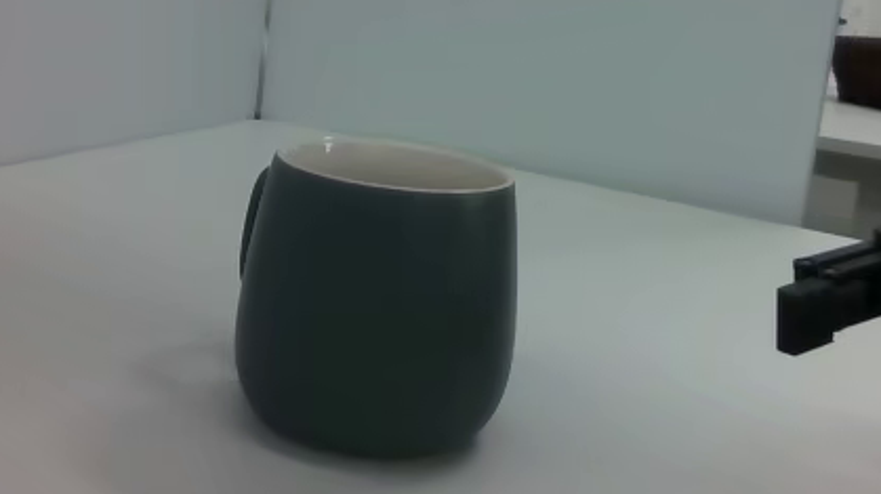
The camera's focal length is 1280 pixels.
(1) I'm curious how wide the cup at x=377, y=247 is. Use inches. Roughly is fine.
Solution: 4 inches
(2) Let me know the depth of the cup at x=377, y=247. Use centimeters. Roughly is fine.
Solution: 40 centimeters
